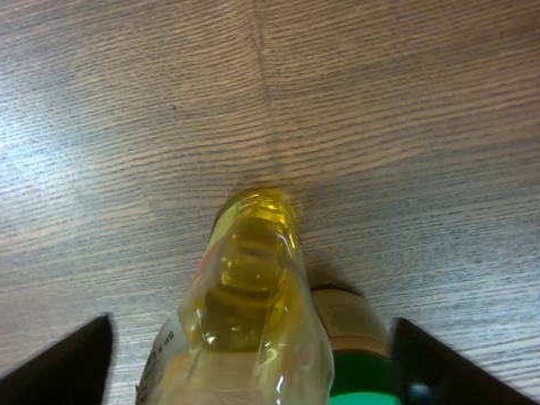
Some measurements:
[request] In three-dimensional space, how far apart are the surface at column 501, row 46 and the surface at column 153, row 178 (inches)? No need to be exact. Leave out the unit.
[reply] 7
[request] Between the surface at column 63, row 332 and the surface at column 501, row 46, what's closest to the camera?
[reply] surface at column 501, row 46
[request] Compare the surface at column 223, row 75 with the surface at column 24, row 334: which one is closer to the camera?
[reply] surface at column 223, row 75
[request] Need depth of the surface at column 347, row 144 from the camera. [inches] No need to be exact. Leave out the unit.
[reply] 8
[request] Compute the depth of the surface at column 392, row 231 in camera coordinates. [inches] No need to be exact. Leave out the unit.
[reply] 8
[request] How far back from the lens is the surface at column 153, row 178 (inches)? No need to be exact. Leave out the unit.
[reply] 8
